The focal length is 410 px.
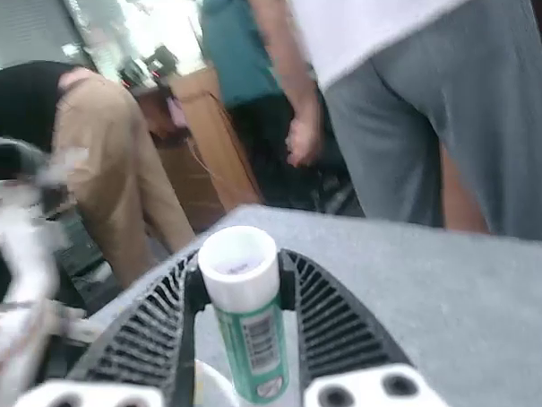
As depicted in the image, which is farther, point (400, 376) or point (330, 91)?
point (330, 91)

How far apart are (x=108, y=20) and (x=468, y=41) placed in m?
2.65

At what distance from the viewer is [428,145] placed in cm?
71.5

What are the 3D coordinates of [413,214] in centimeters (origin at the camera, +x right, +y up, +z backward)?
(26.8, -2.1, -76.9)

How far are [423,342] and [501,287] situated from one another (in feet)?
0.40

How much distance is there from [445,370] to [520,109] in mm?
391

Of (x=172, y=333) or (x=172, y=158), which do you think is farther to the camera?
(x=172, y=158)

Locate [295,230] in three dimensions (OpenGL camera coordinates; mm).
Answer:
(44, -49, -733)

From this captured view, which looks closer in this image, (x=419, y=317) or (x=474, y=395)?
(x=474, y=395)

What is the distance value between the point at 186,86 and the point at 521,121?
133.2 centimetres

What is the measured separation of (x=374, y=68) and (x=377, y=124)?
0.319 feet

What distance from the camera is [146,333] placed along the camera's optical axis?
0.10 metres

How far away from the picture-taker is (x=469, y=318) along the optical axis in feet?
1.45

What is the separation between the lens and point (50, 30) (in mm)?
2496

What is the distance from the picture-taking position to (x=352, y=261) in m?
0.60

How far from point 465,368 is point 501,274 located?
0.15m

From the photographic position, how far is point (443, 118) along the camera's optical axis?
0.62 metres

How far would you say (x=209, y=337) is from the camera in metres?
0.53

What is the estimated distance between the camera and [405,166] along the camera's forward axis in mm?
725

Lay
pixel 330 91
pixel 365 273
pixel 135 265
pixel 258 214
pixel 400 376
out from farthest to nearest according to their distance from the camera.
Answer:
1. pixel 135 265
2. pixel 258 214
3. pixel 330 91
4. pixel 365 273
5. pixel 400 376

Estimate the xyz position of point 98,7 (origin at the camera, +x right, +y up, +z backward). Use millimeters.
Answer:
(-1104, 1251, -2594)

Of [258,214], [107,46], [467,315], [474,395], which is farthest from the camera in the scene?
[107,46]

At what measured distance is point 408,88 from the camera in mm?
619
